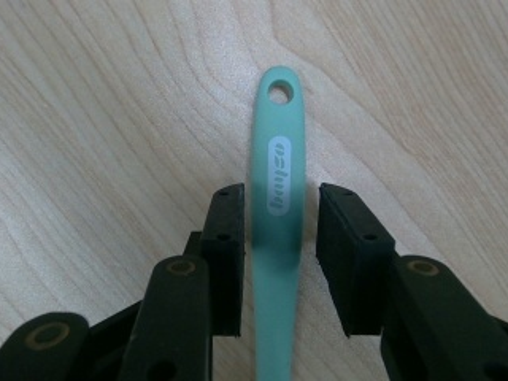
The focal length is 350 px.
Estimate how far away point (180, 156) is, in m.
0.11
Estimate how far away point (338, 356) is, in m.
0.12
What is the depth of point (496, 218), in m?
0.12
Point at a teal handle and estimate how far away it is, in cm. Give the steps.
Pixel: (278, 142)
Edge pixels: (253, 223), (302, 223)
Span in pixels = 302 - 253 = 49 px
True span ≈ 1.3 cm
Depth = focal length * true span / span in pixels = 350 * 1.3 / 49 = 9.3 cm
